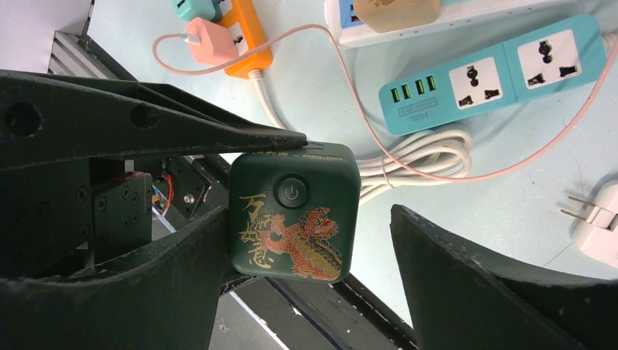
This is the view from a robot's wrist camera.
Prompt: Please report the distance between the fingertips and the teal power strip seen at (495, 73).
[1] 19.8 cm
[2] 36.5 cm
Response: [1]

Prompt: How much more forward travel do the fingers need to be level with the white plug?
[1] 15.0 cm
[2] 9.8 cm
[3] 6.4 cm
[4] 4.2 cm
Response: [4]

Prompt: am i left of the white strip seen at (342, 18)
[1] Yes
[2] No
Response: [1]

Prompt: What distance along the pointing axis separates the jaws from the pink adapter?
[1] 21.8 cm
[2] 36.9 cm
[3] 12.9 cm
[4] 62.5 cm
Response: [1]

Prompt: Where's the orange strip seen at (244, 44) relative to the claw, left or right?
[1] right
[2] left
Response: [2]

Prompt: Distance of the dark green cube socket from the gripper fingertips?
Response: 1.8 cm

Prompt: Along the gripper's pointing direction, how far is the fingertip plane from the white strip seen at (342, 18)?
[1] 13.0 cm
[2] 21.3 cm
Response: [2]

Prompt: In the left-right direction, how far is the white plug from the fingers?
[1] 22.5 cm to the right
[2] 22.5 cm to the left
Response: [1]

